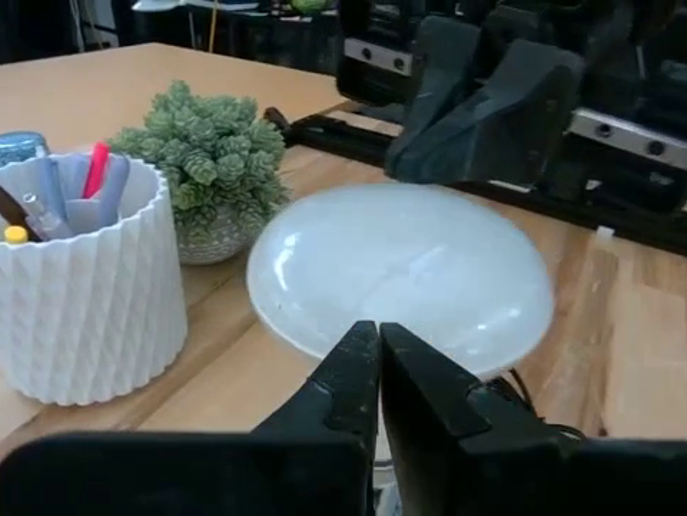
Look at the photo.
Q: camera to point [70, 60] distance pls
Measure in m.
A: 1.020 meters
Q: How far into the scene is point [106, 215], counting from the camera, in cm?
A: 28.2 centimeters
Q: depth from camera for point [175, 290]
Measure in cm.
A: 29.1 centimeters
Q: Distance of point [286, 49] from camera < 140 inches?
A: Yes
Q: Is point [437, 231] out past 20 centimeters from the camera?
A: No
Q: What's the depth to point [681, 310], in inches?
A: 16.3 inches
